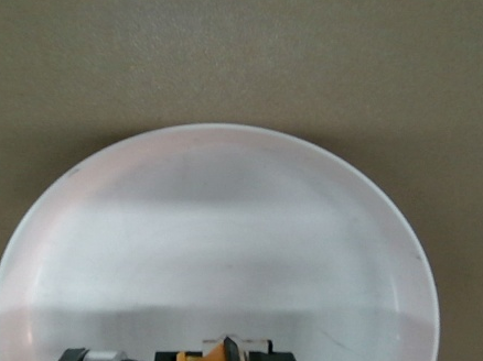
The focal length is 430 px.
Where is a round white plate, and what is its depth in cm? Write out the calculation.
Position in the image: (188, 234)
Opposite edges: (7, 247), (435, 290)
Size in the image = √((435 − 7)² + (290 − 247)²) = 430 px
True size ≈ 16.8 cm
Distance = focal length × true size ÷ size in the image = 430 × 16.8 ÷ 430 = 16.8 cm
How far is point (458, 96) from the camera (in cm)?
16.8
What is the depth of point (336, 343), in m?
0.20
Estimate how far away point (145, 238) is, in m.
0.18
